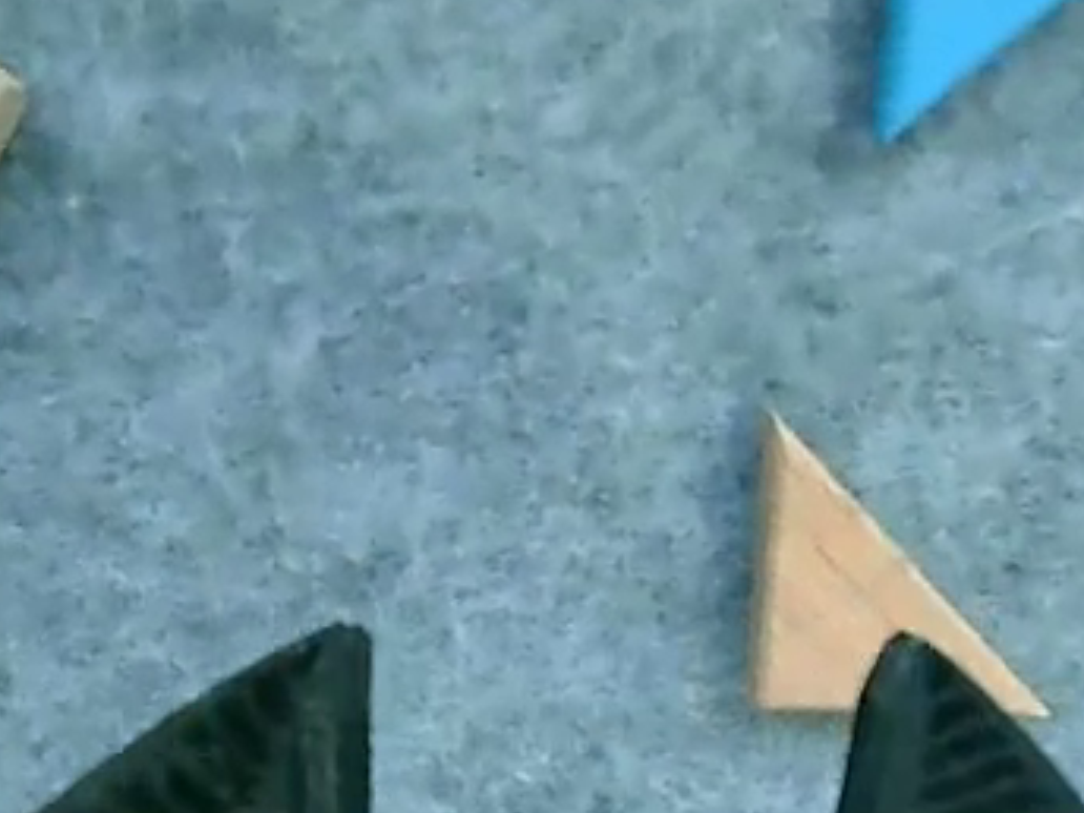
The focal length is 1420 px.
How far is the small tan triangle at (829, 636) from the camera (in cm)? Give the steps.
Real size: about 2.5 cm
Edges: (757, 704), (912, 560)
Apparent size = sqrt((912 - 757)^2 + (704 - 560)^2) = 212 px
Distance = focal length * real size / apparent size = 1420 * 2.5 / 212 = 16.7 cm
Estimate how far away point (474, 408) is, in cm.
17.1
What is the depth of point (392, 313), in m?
0.169
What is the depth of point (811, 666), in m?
0.168
